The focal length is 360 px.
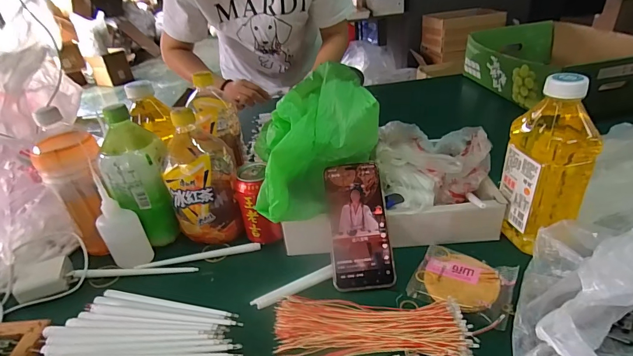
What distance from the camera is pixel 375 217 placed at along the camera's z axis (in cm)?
47.1

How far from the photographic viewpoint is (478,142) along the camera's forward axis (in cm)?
52.5

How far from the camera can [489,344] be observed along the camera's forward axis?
37.2 cm

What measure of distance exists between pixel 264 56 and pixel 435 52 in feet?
5.779

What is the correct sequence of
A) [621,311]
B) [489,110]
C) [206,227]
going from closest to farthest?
1. [621,311]
2. [206,227]
3. [489,110]

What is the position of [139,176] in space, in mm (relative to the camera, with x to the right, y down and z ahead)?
(-244, -2, 496)

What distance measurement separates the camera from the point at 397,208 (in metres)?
0.481

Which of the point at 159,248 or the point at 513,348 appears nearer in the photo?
the point at 513,348

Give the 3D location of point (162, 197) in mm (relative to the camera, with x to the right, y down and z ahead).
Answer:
(-227, 29, 529)

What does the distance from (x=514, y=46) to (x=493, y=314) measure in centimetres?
100.8

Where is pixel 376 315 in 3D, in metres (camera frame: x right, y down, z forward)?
(0.067, 0.154, 0.403)

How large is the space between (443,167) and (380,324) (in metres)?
0.241

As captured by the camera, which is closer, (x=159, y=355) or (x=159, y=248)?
(x=159, y=355)

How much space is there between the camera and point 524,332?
0.361 metres

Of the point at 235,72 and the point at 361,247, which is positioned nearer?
the point at 361,247

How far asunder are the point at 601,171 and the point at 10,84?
39.47 inches

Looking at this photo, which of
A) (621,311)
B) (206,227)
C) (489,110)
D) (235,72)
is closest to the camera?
(621,311)

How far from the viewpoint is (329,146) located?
42.0 centimetres

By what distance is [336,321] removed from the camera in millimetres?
403

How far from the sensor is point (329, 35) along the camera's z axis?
1.062 m

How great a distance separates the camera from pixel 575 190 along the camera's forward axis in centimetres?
43.3

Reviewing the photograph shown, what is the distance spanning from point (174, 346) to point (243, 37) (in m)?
0.823

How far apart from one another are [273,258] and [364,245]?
0.469ft
